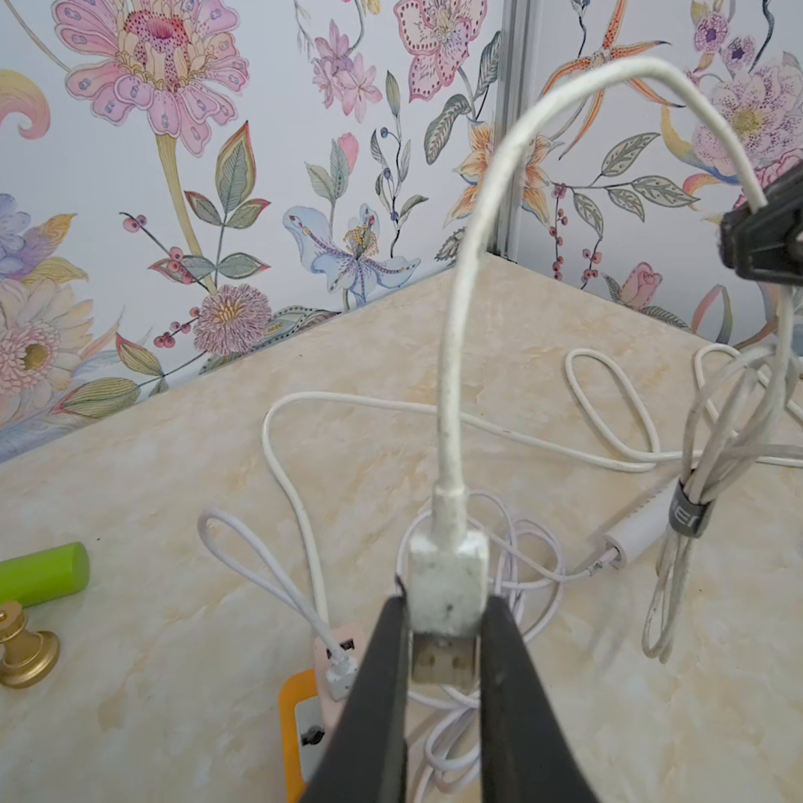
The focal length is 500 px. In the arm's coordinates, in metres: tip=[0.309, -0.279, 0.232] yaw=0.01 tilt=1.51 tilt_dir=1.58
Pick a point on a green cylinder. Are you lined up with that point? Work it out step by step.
Green cylinder: pixel (43, 576)
Spot straight below the gripper: (449, 627)
Gap right in the picture ~ -0.248 m
Gap up in the picture ~ 0.146 m
Picture right, in the arm's axes = (cos(yaw), sin(yaw)) = (cos(0.01), sin(0.01)) = (1.000, 0.010)
Picture up, in the arm's axes = (-sin(yaw), cos(yaw)) = (-0.010, 1.000)
Move = gap right * picture right + gap up * picture up = -0.248 * (1.000, 0.010) + 0.146 * (-0.010, 1.000) = (-0.249, 0.144) m
New position = tip + move = (0.309, -0.279) + (-0.249, 0.144) = (0.060, -0.135) m
Length of the move = sqrt((-0.249)**2 + 0.144**2) = 0.288 m
Lined up (within 0.02 m)? 0.288 >= 0.02, so no
